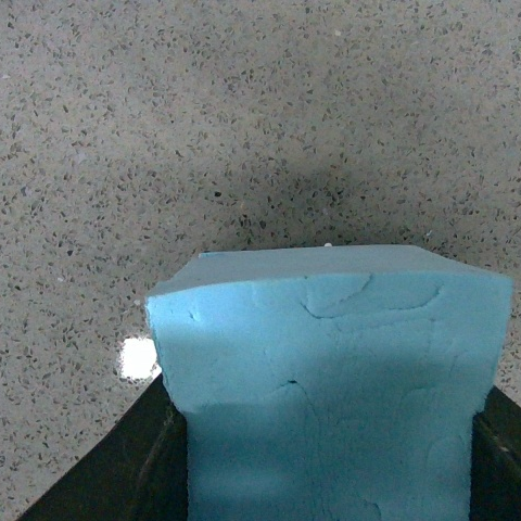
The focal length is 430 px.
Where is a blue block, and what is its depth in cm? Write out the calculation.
Location: (328, 371)
Edge pixels: (165, 383), (492, 383)
Apparent size = 492 - 165 = 327 px
Actual size ≈ 5.6 cm
Depth = focal length · actual size / apparent size = 430 · 5.6 / 327 = 7.4 cm
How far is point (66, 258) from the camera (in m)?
0.192
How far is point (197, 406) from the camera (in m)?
0.073
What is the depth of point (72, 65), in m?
0.190
